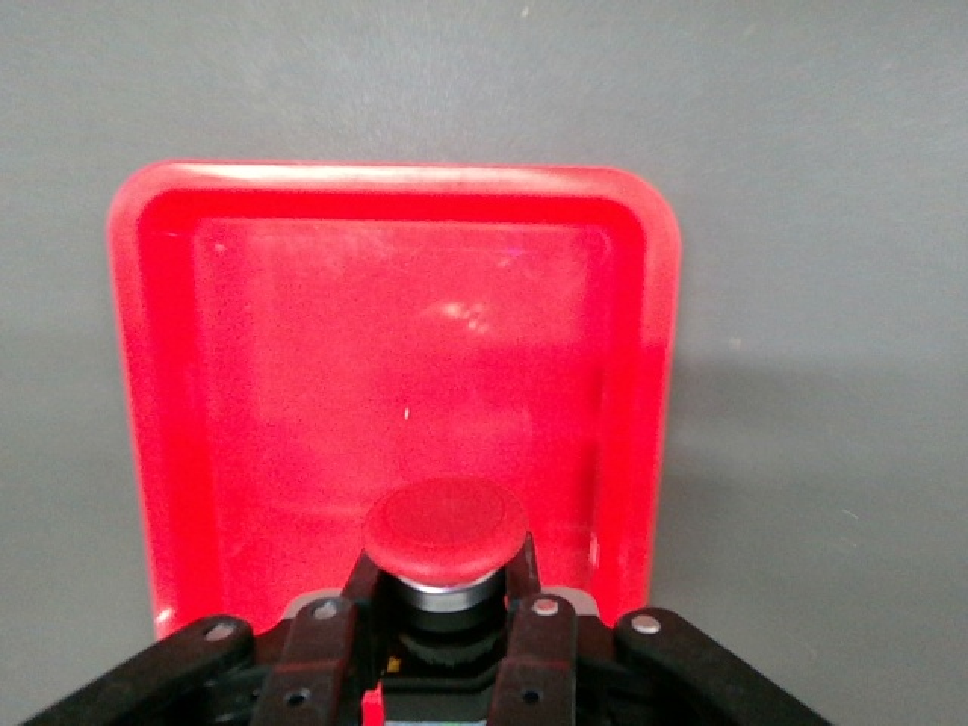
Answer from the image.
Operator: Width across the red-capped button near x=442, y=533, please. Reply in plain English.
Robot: Around 0.038 m, I'd say.
